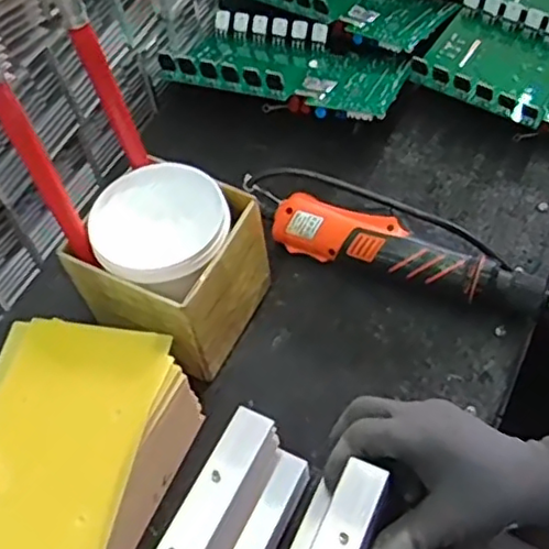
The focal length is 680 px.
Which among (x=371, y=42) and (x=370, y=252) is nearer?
(x=370, y=252)

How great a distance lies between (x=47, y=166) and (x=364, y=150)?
12.87 inches

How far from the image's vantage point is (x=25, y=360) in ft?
1.490

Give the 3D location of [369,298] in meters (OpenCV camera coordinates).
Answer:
(0.078, 0.020, 0.560)

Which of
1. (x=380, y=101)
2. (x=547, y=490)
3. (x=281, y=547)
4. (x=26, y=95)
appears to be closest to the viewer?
(x=547, y=490)

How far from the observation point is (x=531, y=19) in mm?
658

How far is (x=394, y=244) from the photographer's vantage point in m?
0.547

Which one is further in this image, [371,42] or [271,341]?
[371,42]

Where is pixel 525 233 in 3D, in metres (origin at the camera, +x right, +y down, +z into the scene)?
(0.217, -0.035, 0.577)

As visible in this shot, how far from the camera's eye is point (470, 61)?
0.658m

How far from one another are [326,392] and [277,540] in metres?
0.112

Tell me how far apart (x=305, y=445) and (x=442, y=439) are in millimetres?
120

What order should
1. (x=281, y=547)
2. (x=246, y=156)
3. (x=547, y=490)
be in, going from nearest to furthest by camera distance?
1. (x=547, y=490)
2. (x=281, y=547)
3. (x=246, y=156)

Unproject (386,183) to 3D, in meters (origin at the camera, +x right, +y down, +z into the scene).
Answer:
(0.106, -0.086, 0.636)

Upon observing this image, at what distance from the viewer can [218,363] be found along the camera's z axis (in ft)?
1.756

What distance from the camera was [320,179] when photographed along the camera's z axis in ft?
1.896

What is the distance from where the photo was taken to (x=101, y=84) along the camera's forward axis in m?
0.447

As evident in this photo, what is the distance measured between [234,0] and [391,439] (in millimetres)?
519

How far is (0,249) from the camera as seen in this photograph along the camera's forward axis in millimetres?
558

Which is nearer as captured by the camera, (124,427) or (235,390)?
(124,427)

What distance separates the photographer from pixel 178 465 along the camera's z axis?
49.5 centimetres

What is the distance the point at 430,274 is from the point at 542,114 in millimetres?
205

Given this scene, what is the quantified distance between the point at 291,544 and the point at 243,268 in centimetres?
19.2
